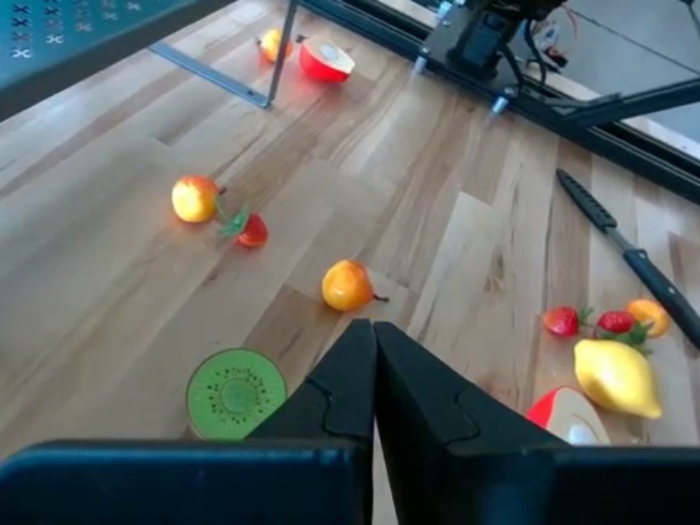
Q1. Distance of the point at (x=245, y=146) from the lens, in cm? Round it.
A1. 39 cm, roughly.

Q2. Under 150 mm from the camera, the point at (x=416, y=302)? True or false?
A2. False

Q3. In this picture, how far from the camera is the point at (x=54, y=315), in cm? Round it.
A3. Somewhere near 25 cm.

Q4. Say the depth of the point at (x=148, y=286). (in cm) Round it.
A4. 28 cm, roughly.

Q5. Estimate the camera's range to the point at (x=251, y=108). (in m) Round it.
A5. 0.42 m or so.

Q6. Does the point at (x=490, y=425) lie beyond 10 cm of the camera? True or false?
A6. False

